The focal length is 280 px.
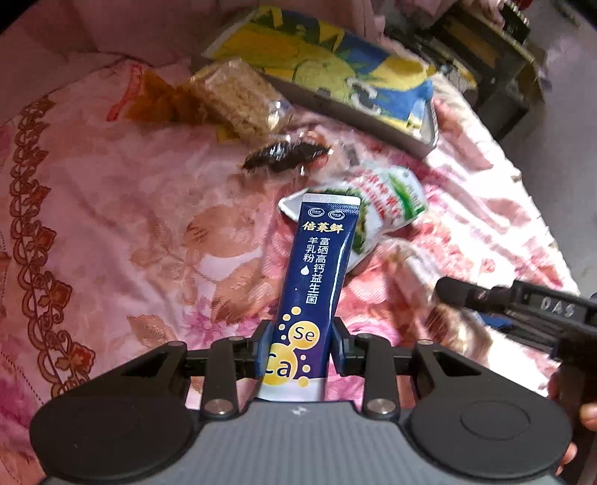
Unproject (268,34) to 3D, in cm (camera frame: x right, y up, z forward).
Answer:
(-5.8, 40.0, 36.9)

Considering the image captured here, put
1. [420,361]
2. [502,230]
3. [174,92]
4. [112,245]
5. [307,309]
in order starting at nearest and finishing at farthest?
[420,361] → [307,309] → [112,245] → [174,92] → [502,230]

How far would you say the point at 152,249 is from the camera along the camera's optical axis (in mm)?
189

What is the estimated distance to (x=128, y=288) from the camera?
0.557ft

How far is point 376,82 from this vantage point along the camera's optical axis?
404 millimetres

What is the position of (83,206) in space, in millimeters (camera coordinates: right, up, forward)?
(-182, 44, 175)

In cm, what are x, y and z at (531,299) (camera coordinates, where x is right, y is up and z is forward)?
(13.3, -2.3, 11.6)

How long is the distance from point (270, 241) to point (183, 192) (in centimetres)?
8.8

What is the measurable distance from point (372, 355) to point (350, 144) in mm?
291

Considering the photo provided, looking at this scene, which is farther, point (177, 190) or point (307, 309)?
point (177, 190)

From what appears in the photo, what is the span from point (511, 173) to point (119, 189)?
0.599m

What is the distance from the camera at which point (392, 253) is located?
0.808 feet

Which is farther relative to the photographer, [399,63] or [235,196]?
[399,63]

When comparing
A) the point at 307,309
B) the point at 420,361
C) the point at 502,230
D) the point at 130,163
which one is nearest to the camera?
the point at 420,361

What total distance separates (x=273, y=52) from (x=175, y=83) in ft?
0.585

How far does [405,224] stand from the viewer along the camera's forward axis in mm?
282

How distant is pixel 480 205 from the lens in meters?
0.380

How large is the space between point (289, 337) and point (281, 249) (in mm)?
107

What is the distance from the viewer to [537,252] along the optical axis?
37.5cm

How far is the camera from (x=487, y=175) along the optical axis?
404 millimetres

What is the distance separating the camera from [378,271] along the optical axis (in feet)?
0.847

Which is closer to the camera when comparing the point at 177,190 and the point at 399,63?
the point at 177,190

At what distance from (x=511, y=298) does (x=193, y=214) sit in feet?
0.779
